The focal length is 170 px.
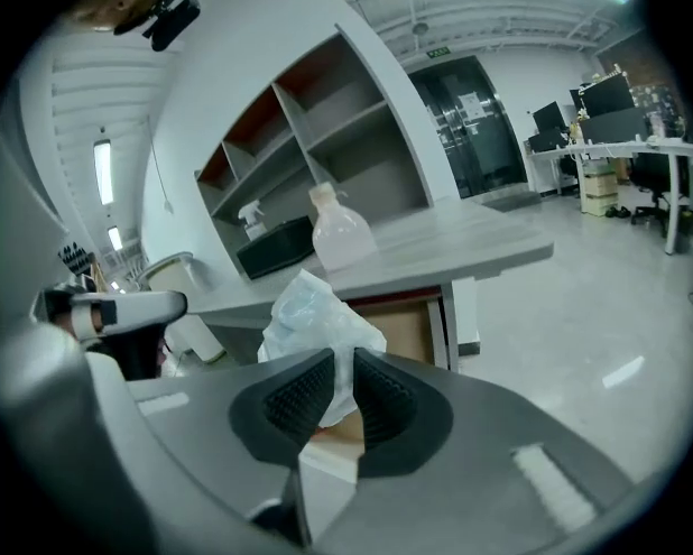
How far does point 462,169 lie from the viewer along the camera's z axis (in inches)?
79.06

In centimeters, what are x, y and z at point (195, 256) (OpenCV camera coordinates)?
(-107.7, -14.5, 97.0)

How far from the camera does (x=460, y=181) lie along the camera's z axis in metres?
2.11

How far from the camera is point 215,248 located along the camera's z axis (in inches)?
33.34

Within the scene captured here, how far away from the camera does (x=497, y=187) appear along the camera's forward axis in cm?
193.0

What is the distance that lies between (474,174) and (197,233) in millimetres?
3380

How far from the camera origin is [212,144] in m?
0.53

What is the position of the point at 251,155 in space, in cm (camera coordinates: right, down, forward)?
(-42.1, -53.8, 59.1)

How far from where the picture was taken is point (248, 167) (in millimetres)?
583

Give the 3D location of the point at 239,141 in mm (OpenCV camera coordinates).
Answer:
(-474, -594, 546)

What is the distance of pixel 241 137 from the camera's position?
0.53m

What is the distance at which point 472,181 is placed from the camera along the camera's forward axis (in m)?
2.04

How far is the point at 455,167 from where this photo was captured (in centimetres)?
202.7
